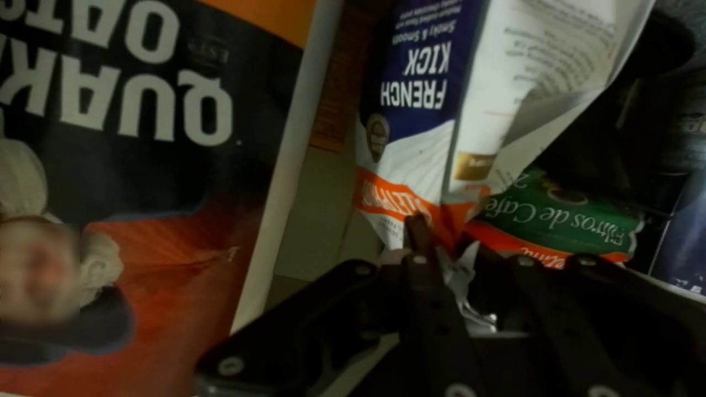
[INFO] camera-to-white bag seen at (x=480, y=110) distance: 13 centimetres
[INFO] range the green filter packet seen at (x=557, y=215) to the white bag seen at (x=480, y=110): 11 centimetres
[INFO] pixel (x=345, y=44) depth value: 30 centimetres
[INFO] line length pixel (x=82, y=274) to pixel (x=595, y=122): 26 centimetres
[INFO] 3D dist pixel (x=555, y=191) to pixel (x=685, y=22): 11 centimetres
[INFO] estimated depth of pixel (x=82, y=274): 14 centimetres
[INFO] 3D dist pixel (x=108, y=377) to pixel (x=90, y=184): 7 centimetres
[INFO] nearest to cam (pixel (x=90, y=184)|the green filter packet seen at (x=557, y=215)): pixel (x=90, y=184)
